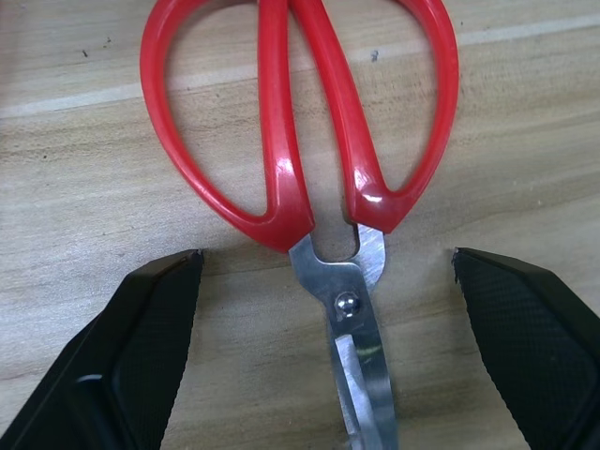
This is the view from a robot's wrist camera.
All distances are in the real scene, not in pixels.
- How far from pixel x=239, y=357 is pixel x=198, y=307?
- 1.8 centimeters.
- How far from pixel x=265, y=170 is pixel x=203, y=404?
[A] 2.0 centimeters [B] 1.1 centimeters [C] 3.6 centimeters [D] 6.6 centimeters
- D
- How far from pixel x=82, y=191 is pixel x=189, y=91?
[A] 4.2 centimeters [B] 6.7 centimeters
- A
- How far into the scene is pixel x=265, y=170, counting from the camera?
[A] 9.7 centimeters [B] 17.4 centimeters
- A
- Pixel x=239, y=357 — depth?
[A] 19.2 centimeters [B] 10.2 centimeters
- B
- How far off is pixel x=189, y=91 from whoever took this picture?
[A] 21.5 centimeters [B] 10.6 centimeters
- B
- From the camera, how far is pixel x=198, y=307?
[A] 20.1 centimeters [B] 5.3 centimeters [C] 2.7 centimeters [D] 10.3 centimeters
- D
